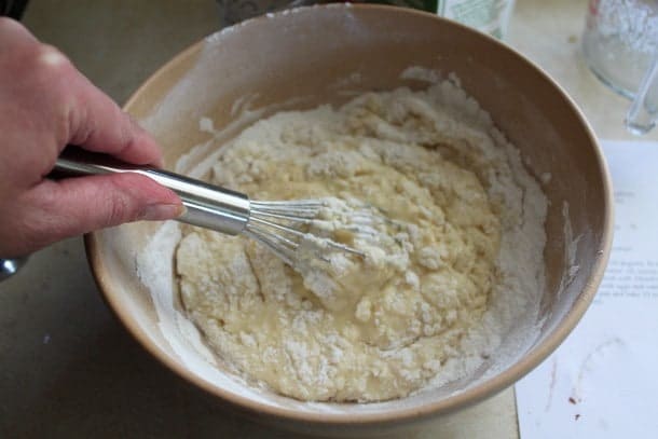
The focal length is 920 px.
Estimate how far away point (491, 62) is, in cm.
51.0
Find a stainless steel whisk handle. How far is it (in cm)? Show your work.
Pixel: (187, 188)
Opposite edges: (62, 155), (249, 216)
Size in the image = √((249 - 62)² + (216 - 155)²) = 197 px
True size ≈ 9.5 cm
Depth = focal length · true size / size in the image = 920 · 9.5 / 197 = 44.4 cm
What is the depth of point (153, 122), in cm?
50.3
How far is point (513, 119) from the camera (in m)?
0.517
